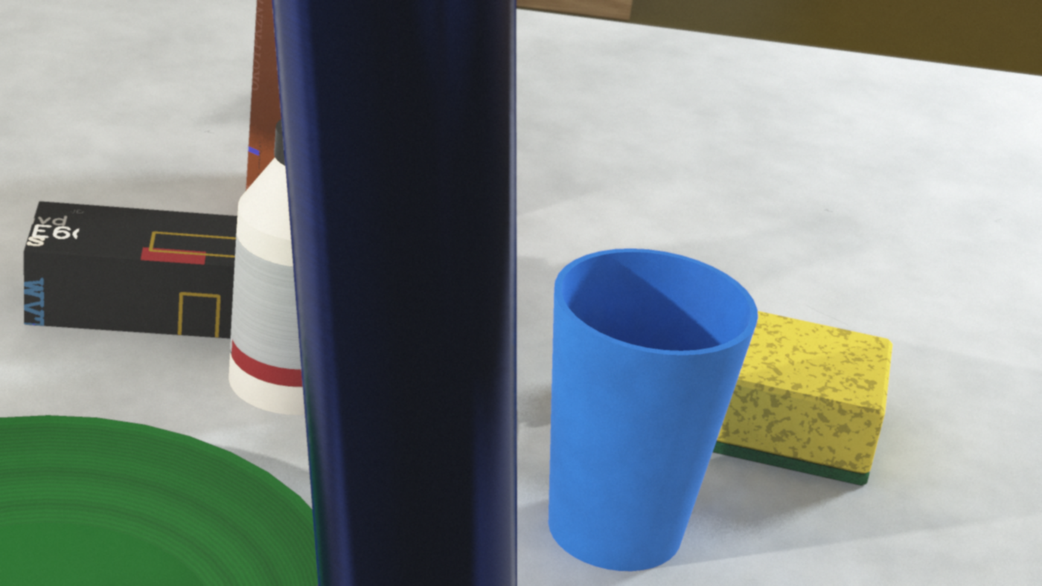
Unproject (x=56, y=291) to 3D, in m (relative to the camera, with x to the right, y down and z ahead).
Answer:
(-0.215, -0.001, 0.921)

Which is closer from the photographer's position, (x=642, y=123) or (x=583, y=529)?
(x=583, y=529)

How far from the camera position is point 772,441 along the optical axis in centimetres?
89.6

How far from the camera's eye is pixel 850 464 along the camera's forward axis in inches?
35.14

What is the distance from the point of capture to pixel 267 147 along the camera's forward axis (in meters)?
1.00

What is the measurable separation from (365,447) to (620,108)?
79.1 centimetres

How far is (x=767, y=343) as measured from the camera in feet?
3.01

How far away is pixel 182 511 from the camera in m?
0.81

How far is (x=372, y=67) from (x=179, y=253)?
1.800 feet

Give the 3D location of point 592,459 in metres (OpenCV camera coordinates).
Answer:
(0.029, 0.066, 0.794)

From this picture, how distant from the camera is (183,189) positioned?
106.2 centimetres

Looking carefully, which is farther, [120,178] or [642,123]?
[642,123]

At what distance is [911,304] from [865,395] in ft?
0.57

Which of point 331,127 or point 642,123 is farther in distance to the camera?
point 642,123

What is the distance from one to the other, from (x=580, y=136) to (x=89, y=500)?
1.508 ft

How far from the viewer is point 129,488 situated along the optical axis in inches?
32.02

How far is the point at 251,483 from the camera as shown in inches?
31.92
